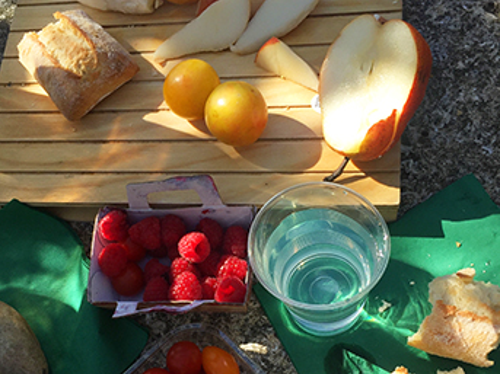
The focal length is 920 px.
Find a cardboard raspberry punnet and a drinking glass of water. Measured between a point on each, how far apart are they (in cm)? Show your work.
Cardboard raspberry punnet: at (168, 214), depth: about 53.2 cm
Drinking glass of water: at (319, 253), depth: about 52.6 cm
Offset across the image: about 9.0 cm
Depth offset = 53.2 - 52.6 = 0.6 cm
Straight-line distance = sqrt(offset across the image^2 + depth offset^2) = sqrt(9.0^2 + 0.6^2) = 9.0 cm
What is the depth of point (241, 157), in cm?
54.9
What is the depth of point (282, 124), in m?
0.552
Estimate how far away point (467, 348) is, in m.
0.493
